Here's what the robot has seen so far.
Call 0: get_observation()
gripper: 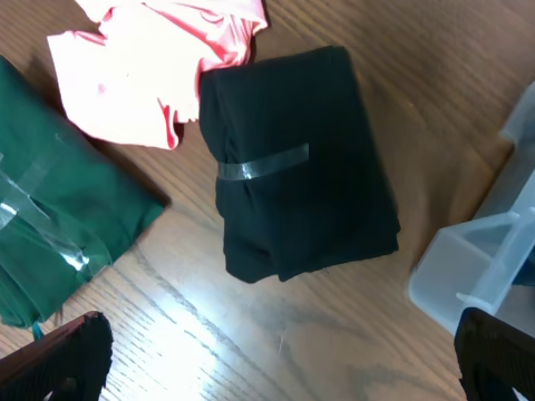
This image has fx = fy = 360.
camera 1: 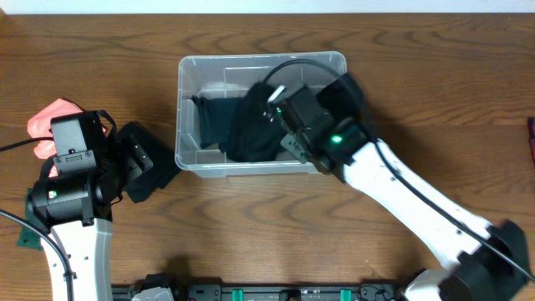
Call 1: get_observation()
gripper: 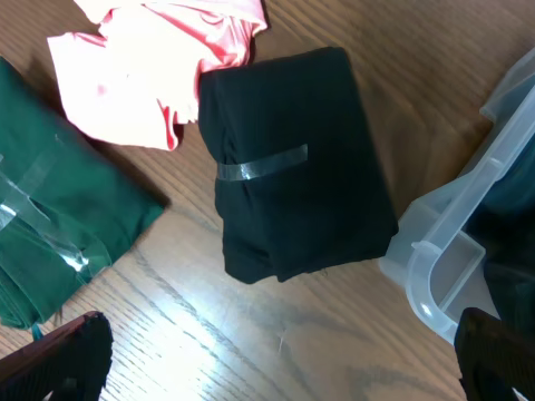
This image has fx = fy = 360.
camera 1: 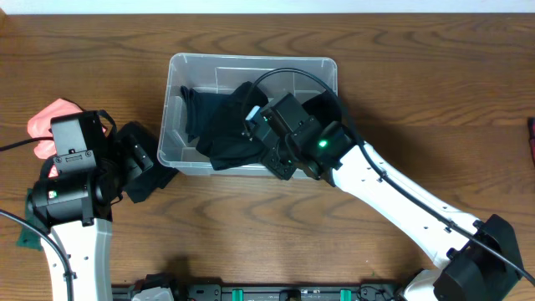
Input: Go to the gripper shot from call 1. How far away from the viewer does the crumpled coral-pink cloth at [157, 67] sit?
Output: Approximately 28.6 centimetres.
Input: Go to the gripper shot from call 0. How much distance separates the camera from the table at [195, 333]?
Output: It's 30.7 centimetres away.
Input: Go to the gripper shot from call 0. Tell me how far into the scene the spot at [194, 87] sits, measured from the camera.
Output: 28.6 centimetres or so.
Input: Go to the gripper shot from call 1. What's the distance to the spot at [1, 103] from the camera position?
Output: Close to 27.9 centimetres.
